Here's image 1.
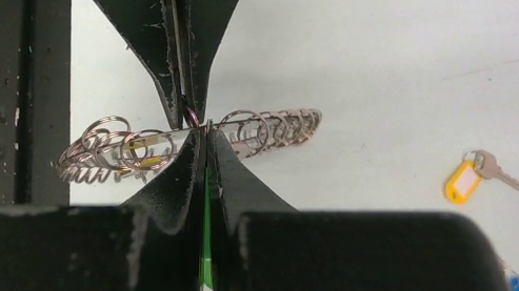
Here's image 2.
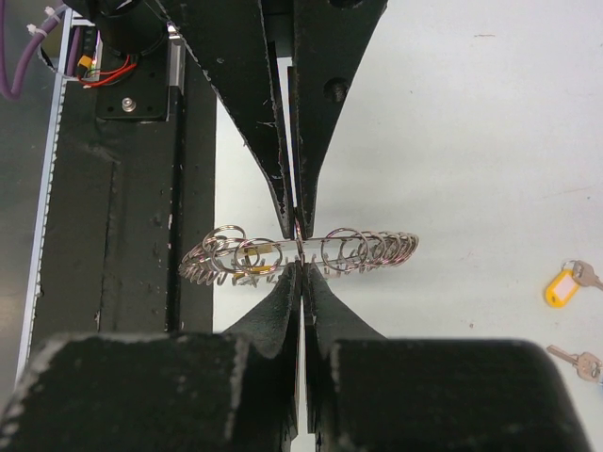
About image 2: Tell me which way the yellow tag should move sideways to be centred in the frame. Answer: left
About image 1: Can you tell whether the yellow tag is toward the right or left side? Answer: right
